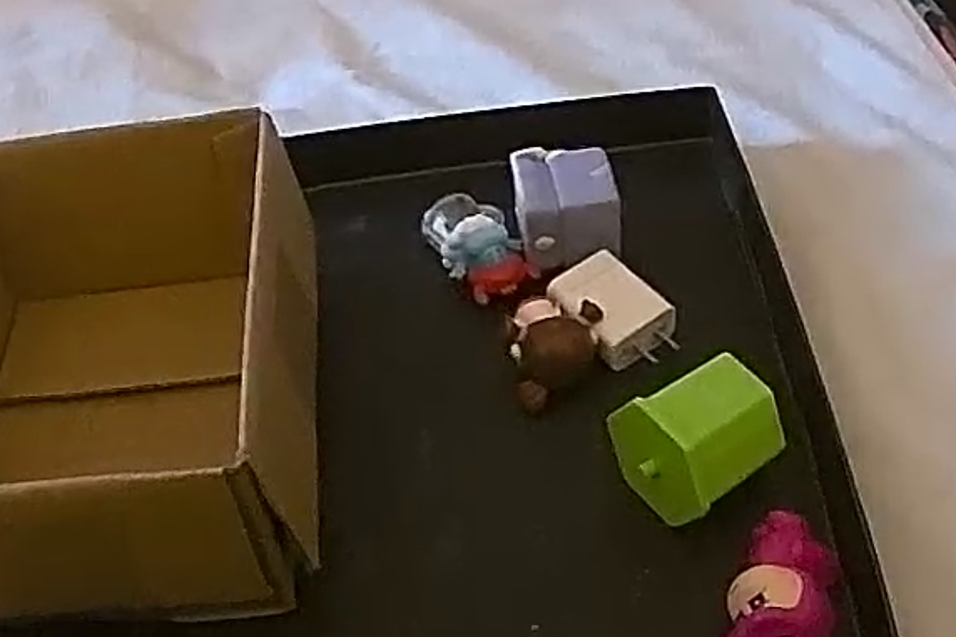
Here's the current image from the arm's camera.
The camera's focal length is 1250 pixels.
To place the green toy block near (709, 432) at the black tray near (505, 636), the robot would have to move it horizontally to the left in the image.
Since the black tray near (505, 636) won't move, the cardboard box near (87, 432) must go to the right in the image to meet it.
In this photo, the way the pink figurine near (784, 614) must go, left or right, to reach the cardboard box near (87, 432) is left.
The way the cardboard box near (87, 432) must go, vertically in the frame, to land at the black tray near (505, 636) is down.
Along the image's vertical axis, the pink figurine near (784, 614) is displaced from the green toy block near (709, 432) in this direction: down.
